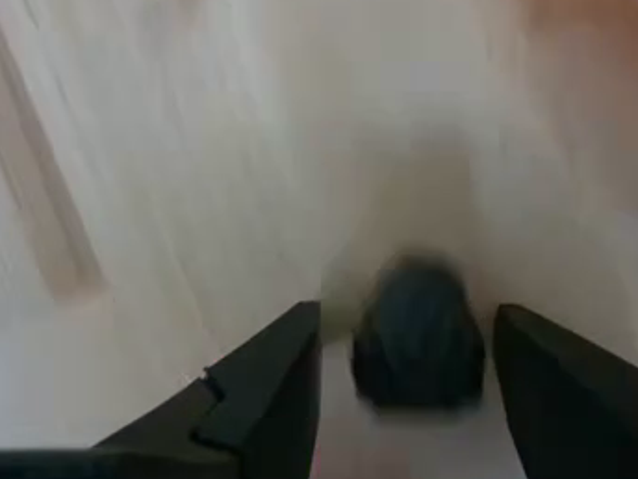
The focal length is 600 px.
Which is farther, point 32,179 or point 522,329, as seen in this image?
point 32,179

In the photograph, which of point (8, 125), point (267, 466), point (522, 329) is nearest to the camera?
point (267, 466)

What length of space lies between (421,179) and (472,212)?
1.1cm

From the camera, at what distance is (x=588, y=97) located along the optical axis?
0.345 feet

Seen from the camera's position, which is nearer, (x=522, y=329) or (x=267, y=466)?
(x=267, y=466)

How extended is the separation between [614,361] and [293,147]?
63 millimetres

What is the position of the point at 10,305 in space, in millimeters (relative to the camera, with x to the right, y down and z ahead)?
(-57, 12, 115)

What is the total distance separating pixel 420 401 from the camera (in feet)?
0.31

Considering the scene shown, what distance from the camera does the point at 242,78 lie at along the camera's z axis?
0.356 feet

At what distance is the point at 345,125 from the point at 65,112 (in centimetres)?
5.1

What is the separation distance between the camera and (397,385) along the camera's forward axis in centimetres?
9.5

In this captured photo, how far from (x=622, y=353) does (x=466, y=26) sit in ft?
0.22

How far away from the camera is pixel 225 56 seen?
108 mm

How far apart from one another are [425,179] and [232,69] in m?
0.04

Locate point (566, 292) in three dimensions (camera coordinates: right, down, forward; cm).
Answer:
(4.6, 1.0, 10.9)

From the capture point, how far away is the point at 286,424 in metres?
0.08

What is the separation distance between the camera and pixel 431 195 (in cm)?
10.9

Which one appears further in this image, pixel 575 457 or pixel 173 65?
pixel 173 65

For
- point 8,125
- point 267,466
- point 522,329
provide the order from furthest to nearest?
point 8,125, point 522,329, point 267,466

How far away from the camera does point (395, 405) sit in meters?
0.10

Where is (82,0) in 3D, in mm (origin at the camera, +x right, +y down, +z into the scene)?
(-42, -43, 109)

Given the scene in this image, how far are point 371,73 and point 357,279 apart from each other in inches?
1.48

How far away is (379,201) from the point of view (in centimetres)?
10.9
